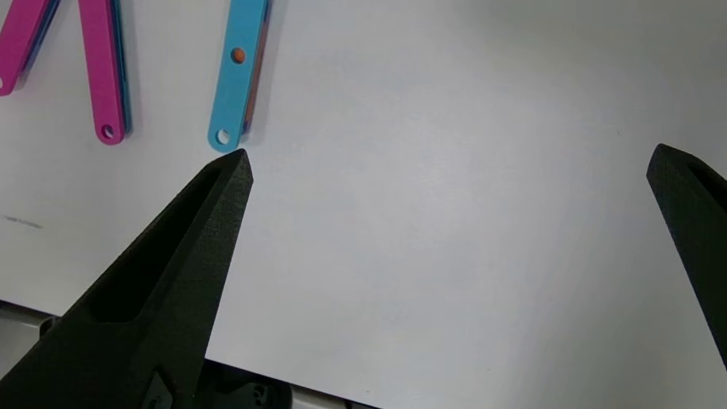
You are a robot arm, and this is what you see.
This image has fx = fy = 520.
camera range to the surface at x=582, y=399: 32 cm
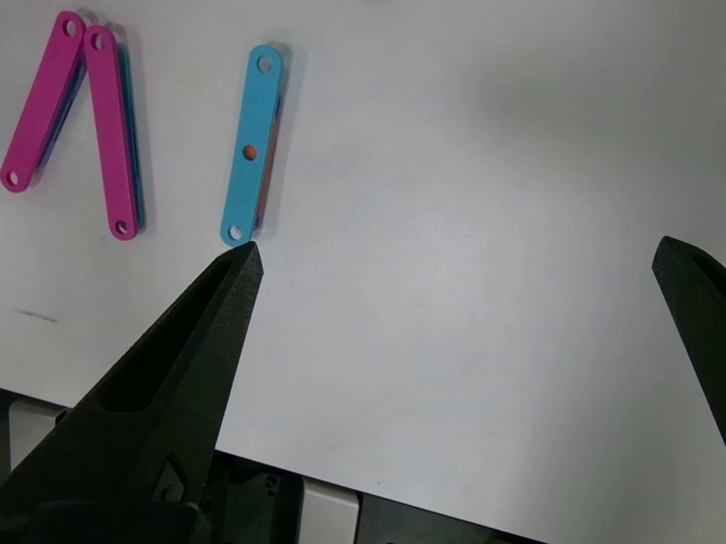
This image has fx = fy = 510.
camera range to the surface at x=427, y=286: 31 cm
